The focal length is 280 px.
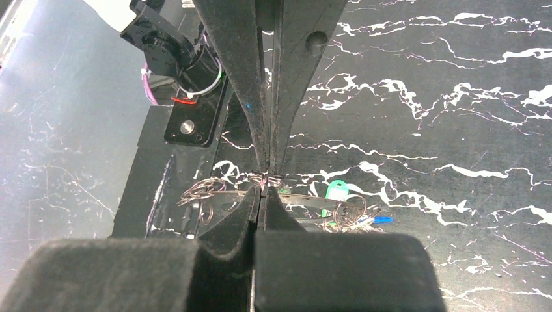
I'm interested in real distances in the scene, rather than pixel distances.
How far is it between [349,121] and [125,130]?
0.317 metres

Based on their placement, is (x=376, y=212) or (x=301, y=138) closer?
(x=376, y=212)

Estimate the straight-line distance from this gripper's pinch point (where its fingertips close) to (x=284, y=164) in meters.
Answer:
0.185

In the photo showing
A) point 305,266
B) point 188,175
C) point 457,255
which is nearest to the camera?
point 305,266

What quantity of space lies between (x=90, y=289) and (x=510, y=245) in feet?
1.077

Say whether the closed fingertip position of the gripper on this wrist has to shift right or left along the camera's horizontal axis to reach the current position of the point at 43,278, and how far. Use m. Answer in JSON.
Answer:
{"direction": "left", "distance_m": 0.018}

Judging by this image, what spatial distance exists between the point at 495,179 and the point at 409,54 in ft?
0.554

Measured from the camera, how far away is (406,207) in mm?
285

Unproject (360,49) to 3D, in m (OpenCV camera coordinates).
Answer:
(0.107, -0.140, 0.359)

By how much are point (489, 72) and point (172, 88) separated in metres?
0.403

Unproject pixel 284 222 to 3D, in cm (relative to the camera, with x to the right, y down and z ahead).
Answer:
(0.3, 2.1, 9.2)

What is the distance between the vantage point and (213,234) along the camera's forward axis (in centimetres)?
8.2

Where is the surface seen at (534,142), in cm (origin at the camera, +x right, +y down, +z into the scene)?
(25.5, -1.6, 27.5)

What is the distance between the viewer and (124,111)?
0.424 m

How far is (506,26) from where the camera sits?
1.054ft

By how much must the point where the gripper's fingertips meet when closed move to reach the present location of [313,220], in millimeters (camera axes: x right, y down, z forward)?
(48, 49, 154)

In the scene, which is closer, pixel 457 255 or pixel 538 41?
pixel 457 255

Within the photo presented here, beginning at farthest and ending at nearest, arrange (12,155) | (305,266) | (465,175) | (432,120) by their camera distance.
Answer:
(12,155)
(432,120)
(465,175)
(305,266)

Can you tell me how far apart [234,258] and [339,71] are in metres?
0.346

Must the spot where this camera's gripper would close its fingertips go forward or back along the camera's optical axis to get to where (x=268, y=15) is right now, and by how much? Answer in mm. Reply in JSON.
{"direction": "back", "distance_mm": 51}

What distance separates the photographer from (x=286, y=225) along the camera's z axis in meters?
0.090

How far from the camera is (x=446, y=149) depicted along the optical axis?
0.962ft

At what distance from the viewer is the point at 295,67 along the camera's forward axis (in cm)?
10.8

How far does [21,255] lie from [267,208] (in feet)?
1.496

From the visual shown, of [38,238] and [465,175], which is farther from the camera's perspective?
[38,238]

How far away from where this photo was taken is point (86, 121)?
0.437 meters

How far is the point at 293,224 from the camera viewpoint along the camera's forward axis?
0.301 ft
